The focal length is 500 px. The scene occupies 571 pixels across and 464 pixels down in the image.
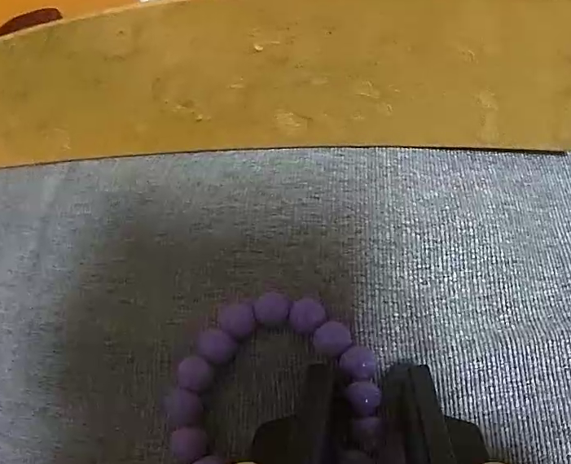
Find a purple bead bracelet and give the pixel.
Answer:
[239,327]

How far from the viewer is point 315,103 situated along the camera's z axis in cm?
14.7

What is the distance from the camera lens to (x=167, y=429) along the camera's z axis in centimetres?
12.1

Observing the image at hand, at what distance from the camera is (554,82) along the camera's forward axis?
0.124 meters

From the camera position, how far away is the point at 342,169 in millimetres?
160

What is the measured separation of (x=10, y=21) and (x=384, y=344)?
0.873ft

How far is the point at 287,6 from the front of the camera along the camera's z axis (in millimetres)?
118

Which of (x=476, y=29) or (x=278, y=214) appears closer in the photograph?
(x=476, y=29)

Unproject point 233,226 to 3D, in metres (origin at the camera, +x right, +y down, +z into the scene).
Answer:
(-0.016, -0.002, 0.154)

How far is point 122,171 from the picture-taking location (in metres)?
0.175

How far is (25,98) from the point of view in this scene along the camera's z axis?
154 millimetres

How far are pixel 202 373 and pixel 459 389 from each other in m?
0.066

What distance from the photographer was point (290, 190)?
0.158 m

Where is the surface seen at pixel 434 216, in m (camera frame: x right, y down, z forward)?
(0.044, -0.005, 0.145)

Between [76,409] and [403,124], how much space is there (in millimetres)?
129

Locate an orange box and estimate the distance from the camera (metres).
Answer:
(224, 91), 0.147 metres

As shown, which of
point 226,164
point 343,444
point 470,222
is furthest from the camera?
point 226,164

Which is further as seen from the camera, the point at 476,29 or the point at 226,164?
the point at 226,164

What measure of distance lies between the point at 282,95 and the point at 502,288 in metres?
0.085
